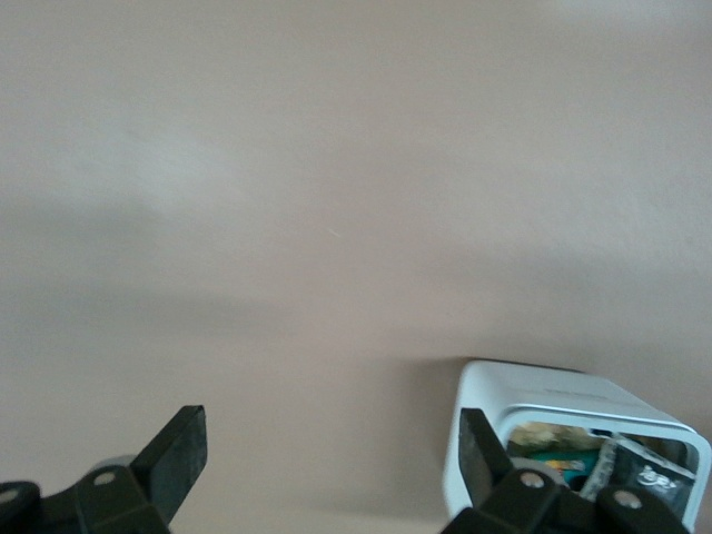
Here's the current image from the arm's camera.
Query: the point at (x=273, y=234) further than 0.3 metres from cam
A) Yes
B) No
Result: A) Yes
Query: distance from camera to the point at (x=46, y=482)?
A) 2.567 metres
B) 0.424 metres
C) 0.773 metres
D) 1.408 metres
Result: B) 0.424 metres
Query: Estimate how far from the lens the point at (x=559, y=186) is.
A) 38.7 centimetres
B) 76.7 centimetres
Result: A) 38.7 centimetres
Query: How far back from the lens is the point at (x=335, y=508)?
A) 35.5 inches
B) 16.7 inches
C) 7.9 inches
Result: B) 16.7 inches
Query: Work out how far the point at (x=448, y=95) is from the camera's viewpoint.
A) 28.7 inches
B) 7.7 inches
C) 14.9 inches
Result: C) 14.9 inches
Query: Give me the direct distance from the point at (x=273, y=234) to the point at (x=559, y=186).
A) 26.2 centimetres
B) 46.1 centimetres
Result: A) 26.2 centimetres
